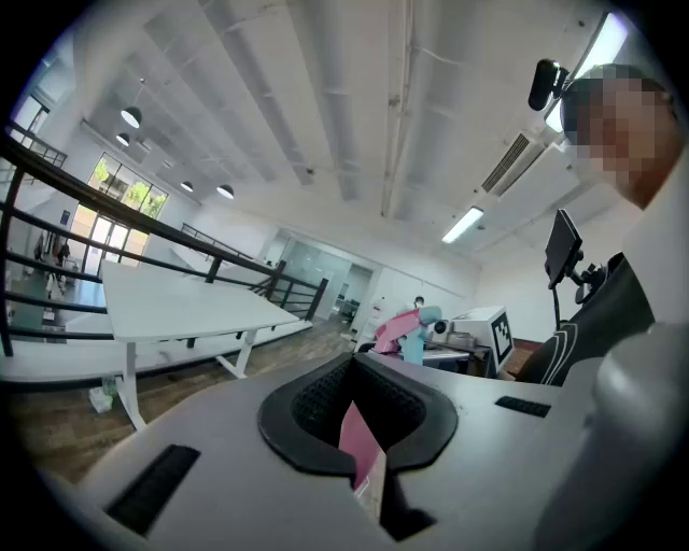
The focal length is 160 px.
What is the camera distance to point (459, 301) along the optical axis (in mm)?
3701

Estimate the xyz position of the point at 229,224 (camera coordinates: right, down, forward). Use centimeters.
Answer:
(-406.1, -170.7, 475.2)

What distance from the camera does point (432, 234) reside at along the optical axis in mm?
4129

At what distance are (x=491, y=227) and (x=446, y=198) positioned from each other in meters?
1.142

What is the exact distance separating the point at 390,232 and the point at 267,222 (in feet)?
12.166

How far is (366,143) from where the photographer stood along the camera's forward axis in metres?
2.515

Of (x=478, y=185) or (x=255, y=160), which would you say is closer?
(x=478, y=185)

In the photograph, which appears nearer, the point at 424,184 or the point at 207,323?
the point at 207,323

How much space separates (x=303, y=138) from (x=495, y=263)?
5.408 meters

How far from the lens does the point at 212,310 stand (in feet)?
2.329

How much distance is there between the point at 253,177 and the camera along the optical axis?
4.704 m

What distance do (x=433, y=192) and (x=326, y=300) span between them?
491.4cm

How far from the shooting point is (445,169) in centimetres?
223.7

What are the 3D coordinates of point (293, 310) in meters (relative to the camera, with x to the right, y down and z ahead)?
(-1.146, 0.767, 3.266)

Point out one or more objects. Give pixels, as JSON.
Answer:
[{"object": "thin pink strip", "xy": [362, 441]}]

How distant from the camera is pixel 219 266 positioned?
1.141m

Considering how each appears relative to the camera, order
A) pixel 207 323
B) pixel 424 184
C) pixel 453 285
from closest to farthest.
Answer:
pixel 207 323 < pixel 424 184 < pixel 453 285

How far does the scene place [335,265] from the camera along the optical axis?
20.599 ft
